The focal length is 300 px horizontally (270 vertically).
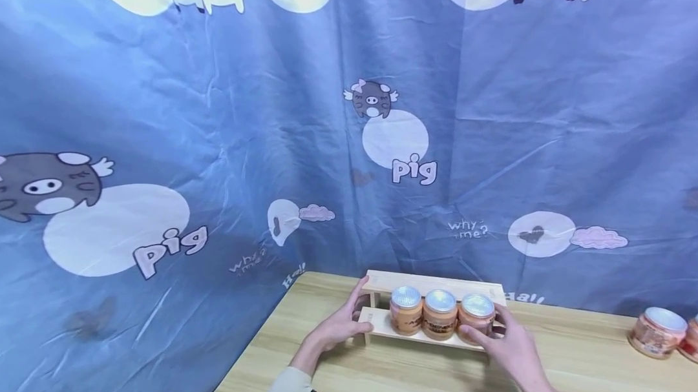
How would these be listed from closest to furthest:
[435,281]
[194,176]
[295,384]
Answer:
[194,176] < [295,384] < [435,281]

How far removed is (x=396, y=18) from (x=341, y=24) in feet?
0.322

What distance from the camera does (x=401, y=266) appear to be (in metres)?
0.787

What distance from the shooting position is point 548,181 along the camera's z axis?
55.8 centimetres

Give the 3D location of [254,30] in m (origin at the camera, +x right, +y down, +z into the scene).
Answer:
(-0.161, -0.317, 0.528)

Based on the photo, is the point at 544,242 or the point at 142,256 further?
the point at 544,242

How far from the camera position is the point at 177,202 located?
392 mm

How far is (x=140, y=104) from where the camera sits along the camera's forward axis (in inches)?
12.61

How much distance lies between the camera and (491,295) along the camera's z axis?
1.942ft

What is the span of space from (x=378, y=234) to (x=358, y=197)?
0.125 m

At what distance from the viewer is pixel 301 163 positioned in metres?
0.678

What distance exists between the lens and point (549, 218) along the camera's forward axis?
23.57 inches

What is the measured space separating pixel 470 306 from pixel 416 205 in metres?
0.258

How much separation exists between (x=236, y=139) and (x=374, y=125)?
262 millimetres

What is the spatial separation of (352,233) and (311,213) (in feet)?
0.389

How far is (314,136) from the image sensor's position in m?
0.627

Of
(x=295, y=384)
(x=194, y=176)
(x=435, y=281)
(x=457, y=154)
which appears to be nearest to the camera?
(x=194, y=176)

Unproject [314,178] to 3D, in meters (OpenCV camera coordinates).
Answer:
(-0.079, -0.045, 0.693)

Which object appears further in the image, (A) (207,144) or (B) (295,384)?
(B) (295,384)

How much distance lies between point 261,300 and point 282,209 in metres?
0.243

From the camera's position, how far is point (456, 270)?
0.731 meters

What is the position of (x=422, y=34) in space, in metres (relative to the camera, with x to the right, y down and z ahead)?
(0.123, -0.298, 0.495)

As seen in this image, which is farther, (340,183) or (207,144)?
(340,183)
